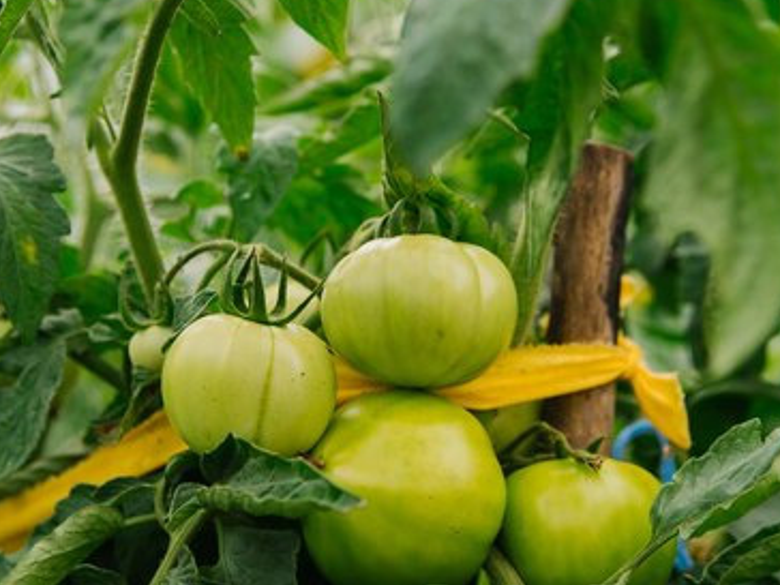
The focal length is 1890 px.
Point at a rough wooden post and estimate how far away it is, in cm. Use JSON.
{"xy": [590, 281], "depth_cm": 76.8}
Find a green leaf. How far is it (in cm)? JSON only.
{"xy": [733, 161], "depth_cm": 47.7}
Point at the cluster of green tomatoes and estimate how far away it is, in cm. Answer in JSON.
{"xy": [410, 433], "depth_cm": 66.1}
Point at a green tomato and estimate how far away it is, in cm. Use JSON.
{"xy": [406, 496], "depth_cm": 65.1}
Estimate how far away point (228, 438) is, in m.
0.643
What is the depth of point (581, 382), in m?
0.729
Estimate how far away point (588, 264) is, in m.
0.769
